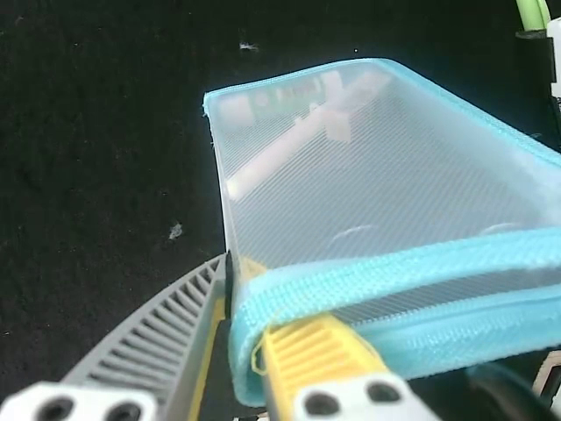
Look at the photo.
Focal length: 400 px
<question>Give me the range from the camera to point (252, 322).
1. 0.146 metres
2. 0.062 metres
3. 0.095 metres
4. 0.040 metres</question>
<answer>3.</answer>
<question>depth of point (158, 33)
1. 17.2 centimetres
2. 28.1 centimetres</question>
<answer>2.</answer>
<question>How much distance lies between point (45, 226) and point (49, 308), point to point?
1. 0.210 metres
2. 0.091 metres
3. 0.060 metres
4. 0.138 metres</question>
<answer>3.</answer>
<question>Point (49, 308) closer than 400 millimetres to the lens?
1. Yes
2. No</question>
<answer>1.</answer>
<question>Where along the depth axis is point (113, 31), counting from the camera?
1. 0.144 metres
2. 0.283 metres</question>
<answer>2.</answer>
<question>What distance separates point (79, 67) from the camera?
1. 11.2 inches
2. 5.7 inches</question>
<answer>1.</answer>
